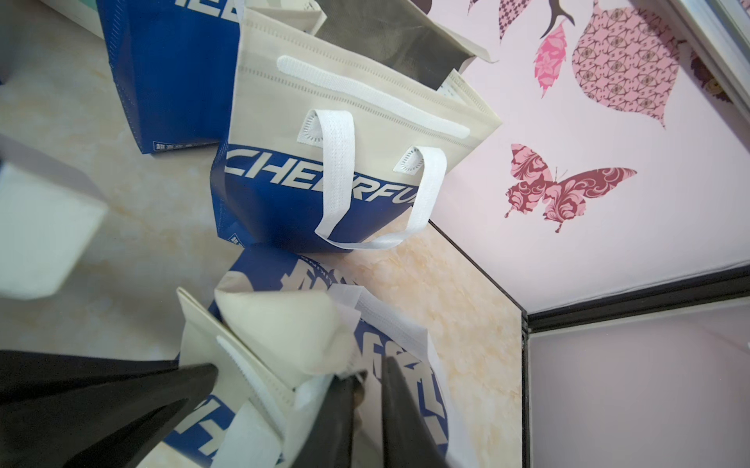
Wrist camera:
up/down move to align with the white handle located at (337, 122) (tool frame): Up by 67 mm
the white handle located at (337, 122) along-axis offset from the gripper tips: 121 mm
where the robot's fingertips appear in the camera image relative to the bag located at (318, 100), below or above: Below
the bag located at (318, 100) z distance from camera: 171 mm
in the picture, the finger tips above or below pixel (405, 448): Above
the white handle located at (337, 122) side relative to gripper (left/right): Left
